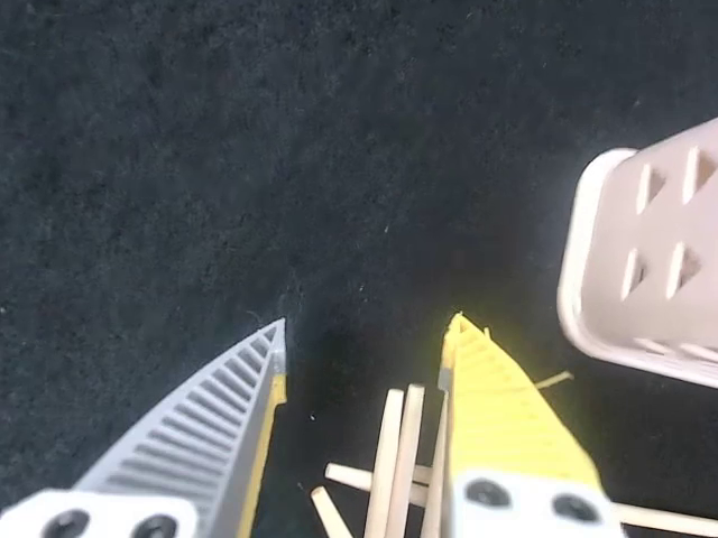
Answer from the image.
Question: How much distance separates the camera from the point at <457, 360>?
A. 0.05m
B. 0.51m
C. 0.24m
D. 0.11m
Answer: D. 0.11m

Question: Straight-line distance, the point at <603, 231> to the point at <269, 296>?
A. 0.06m
B. 0.03m
C. 0.02m
D. 0.10m
Answer: D. 0.10m

Question: Estimate the distance that separates the point at <301, 31> and the point at <457, 360>.
A. 0.18m
B. 0.11m
Answer: B. 0.11m

Question: Distance from camera to the point at <269, 296>: does it exceed 0.07m?
A. Yes
B. No
Answer: A. Yes

Question: I'd like the distance from the camera to the point at <301, 31>.
A. 0.09m
B. 0.05m
C. 0.16m
Answer: C. 0.16m

